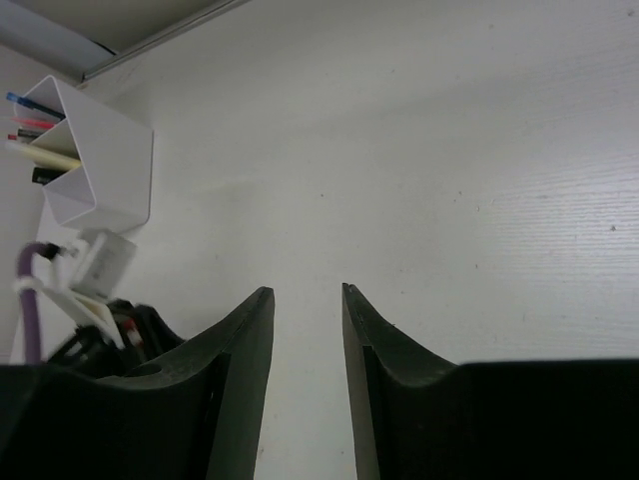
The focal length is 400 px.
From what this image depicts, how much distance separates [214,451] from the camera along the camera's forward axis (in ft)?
0.22

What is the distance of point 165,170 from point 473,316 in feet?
1.38

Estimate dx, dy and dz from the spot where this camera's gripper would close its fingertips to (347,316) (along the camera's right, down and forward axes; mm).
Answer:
(13, 2, -35)

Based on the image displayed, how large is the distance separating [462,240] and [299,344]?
0.550 ft

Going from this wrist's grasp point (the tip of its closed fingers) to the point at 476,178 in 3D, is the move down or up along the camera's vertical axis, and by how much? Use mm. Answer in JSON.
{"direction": "up", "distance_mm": 69}

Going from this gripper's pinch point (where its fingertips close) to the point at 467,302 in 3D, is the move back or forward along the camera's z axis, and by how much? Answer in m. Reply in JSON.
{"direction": "forward", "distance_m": 0.138}

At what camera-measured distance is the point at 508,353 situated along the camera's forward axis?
266 mm

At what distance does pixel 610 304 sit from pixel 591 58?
17.3cm

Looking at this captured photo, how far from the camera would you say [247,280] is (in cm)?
40.3

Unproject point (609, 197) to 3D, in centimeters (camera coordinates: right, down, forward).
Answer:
(18.8, -3.0, 25.4)

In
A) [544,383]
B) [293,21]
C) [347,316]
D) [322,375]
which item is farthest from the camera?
[293,21]

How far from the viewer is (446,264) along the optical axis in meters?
0.30

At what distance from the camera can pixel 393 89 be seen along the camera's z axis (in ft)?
1.18

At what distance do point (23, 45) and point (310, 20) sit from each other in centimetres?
58.5

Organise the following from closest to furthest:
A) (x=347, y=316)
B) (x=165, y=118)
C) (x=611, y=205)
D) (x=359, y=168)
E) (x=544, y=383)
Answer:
(x=544, y=383), (x=347, y=316), (x=611, y=205), (x=359, y=168), (x=165, y=118)

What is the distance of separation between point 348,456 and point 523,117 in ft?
0.96

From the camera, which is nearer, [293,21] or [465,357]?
[465,357]

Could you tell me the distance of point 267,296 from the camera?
0.429ft

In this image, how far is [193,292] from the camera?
17.42 inches

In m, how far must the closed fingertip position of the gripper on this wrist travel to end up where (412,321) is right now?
0.18

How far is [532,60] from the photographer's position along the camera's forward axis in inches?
11.74

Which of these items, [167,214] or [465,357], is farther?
[167,214]

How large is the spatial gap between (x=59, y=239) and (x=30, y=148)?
0.691 ft

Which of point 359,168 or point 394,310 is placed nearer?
point 394,310

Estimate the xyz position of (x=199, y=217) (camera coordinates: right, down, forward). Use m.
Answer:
(-0.144, -0.030, 0.464)

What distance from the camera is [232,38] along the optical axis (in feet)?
1.65

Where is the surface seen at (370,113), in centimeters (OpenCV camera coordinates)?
(4.6, -12.0, 36.7)
